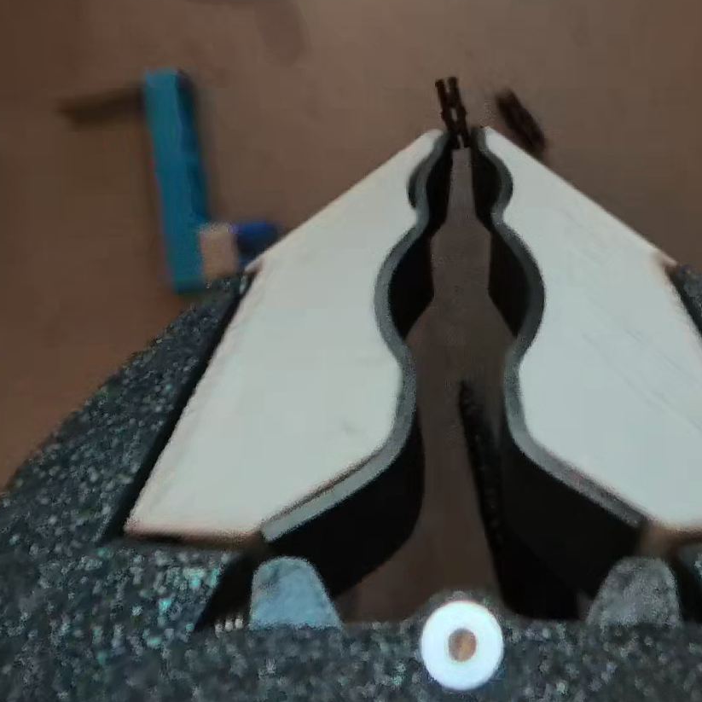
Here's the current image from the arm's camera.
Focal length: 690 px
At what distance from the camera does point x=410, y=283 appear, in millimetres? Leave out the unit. 103
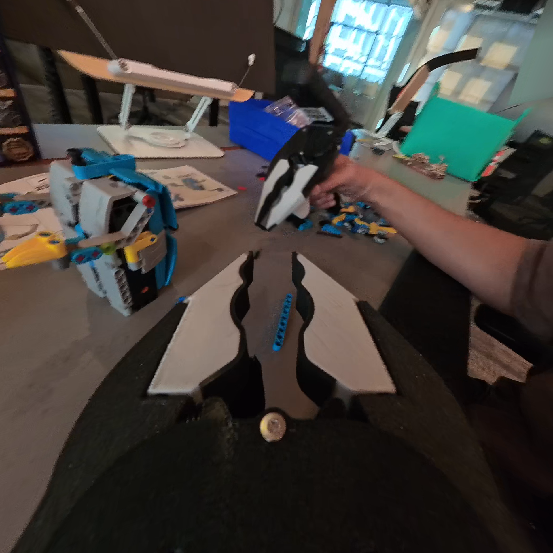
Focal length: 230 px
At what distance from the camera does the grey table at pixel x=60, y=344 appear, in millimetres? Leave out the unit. 178
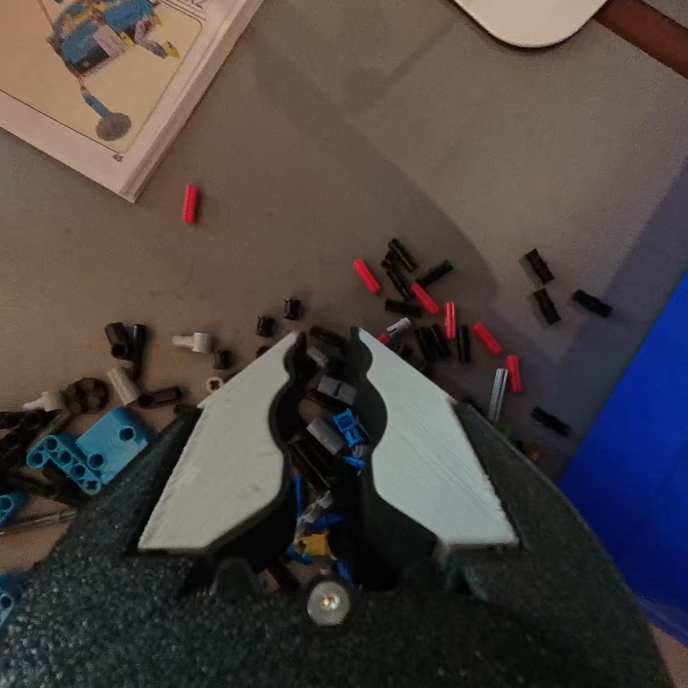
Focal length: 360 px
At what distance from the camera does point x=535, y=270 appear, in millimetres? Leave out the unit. 166
